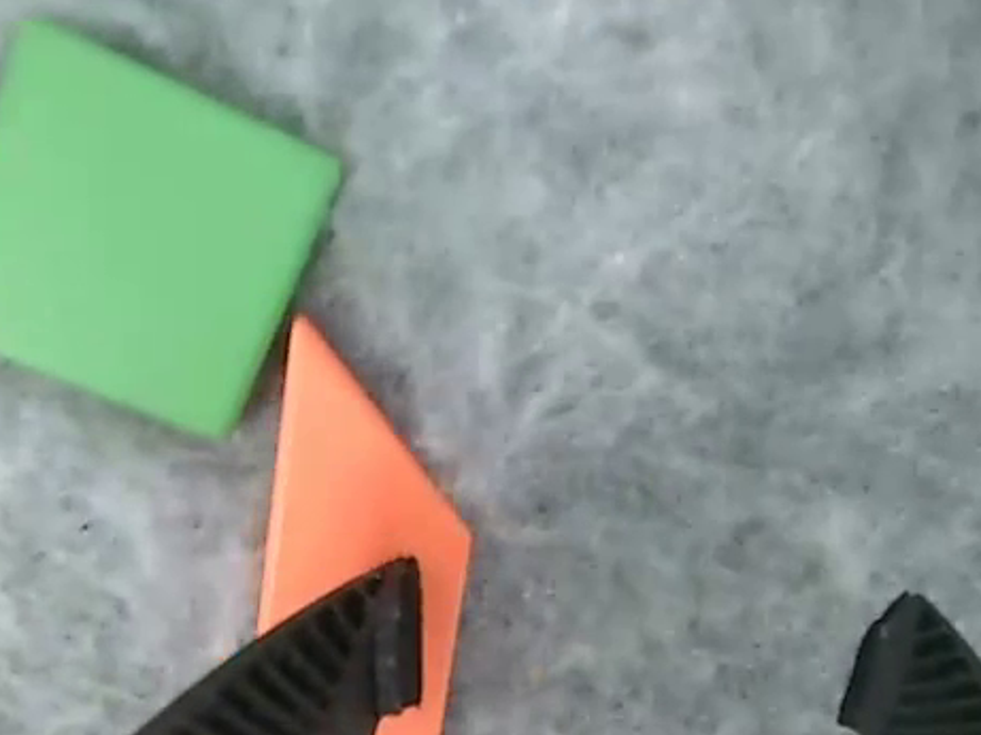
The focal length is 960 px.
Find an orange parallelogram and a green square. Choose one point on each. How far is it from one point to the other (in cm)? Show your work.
Orange parallelogram: at (356, 499), depth ≈ 12.4 cm
Green square: at (132, 241), depth ≈ 10.9 cm
Gap in the image plane ≈ 3.8 cm
Depth gap = 12.4 - 10.9 = 1.5 cm
Total distance = √(gap in the image plane² + depth gap²) = √(3.8² + 1.5²) = 4.1 cm
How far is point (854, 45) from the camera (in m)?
0.119
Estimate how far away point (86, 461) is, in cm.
12.3
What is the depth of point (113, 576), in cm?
12.7
